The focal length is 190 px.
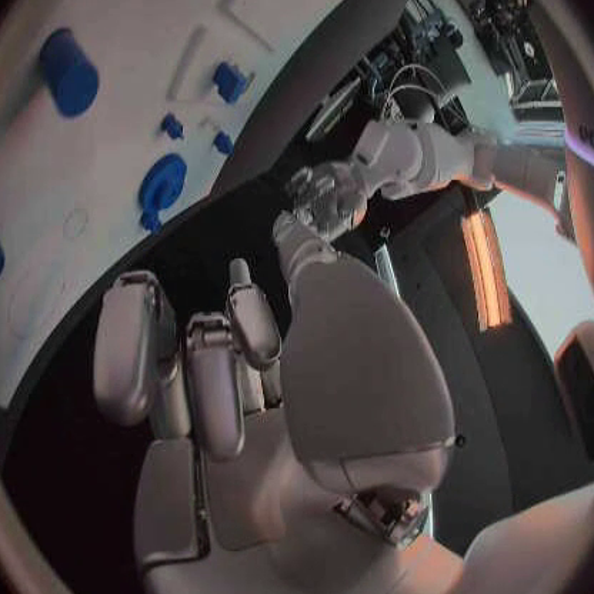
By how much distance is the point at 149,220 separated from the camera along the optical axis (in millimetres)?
177

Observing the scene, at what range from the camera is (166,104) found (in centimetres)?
10.1

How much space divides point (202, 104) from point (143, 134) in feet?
0.216

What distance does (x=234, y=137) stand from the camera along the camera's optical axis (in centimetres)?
25.5

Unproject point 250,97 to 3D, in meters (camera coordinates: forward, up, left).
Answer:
(0.197, 0.210, 0.061)

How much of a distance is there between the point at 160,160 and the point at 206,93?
6.8 cm

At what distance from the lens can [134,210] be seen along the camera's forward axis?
155 mm

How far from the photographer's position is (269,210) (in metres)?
1.090

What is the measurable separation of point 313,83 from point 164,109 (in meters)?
0.352

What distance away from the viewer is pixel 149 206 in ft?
0.520

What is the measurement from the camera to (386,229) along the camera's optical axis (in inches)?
110.35

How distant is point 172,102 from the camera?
0.104 meters

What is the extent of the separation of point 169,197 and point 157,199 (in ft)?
0.046

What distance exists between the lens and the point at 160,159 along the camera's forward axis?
0.143 meters

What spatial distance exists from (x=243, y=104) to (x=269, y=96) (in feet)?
0.215

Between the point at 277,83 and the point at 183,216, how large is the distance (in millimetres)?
238

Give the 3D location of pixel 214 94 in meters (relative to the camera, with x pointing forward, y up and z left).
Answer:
(0.139, 0.159, 0.081)

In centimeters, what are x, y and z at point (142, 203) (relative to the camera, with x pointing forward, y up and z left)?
(16.0, 8.1, 16.9)
